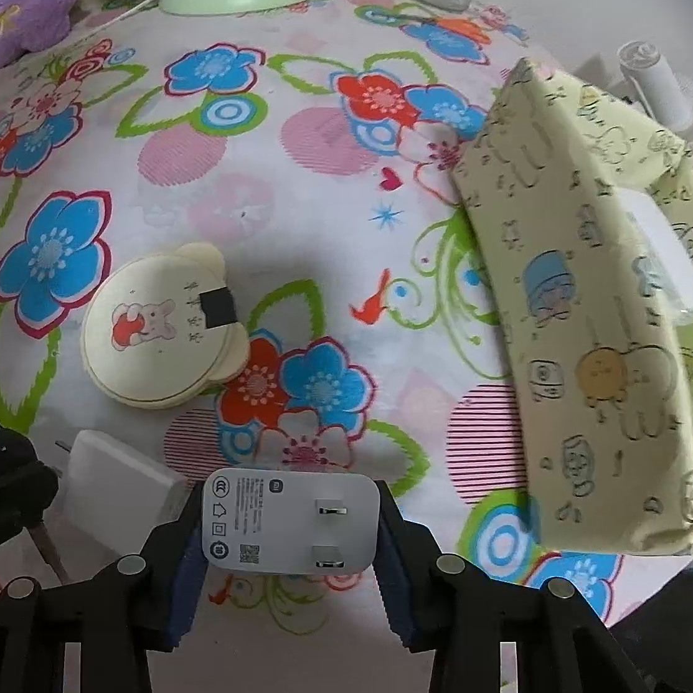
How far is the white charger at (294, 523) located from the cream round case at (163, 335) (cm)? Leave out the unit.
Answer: 10.3
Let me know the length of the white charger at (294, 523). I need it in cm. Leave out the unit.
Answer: 4.6
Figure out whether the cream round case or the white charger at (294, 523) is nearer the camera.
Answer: white charger
